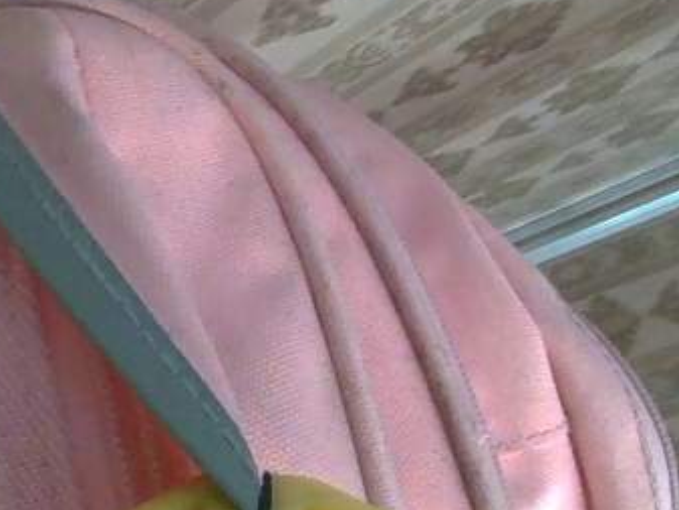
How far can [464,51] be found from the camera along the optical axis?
0.49 m

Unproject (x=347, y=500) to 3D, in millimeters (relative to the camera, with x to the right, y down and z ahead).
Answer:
(1, 26, 84)

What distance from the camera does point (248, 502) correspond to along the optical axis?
80 millimetres

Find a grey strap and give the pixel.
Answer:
[73,273]

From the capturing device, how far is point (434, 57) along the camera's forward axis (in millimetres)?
485

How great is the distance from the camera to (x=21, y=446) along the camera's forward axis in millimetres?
117

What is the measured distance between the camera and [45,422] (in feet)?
0.38

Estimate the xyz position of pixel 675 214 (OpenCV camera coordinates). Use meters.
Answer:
(0.343, -0.042, 0.854)

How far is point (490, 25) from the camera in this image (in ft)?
1.54

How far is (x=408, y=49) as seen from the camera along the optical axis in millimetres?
467

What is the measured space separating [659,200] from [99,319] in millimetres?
832

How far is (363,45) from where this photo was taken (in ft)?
1.47
